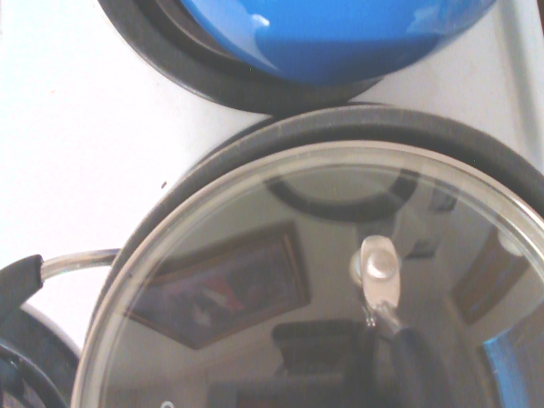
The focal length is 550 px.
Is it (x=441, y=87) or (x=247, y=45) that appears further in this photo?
(x=441, y=87)

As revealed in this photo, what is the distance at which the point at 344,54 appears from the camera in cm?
20.5

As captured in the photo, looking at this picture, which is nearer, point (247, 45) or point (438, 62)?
point (247, 45)

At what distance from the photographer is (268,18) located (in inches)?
7.75

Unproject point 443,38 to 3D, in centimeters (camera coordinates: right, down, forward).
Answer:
(6.4, -6.2, 20.6)

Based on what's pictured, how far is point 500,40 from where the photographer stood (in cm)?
28.8

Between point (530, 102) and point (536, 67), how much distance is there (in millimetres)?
18

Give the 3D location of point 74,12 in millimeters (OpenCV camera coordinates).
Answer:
(-90, -88, 254)

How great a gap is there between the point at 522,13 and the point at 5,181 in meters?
0.266

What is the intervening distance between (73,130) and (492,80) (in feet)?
0.696

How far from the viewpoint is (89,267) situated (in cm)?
26.3

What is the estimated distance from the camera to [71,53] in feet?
0.837

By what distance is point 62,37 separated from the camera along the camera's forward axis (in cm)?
25.4

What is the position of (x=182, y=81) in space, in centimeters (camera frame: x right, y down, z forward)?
(-4.2, -5.7, 25.8)

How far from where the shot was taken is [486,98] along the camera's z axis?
0.952 feet

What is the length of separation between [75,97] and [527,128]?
22.5cm

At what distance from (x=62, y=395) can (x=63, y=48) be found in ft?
0.518

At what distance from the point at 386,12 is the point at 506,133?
134 millimetres

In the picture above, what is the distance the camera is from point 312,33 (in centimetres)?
19.8

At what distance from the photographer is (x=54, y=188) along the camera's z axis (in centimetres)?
25.8
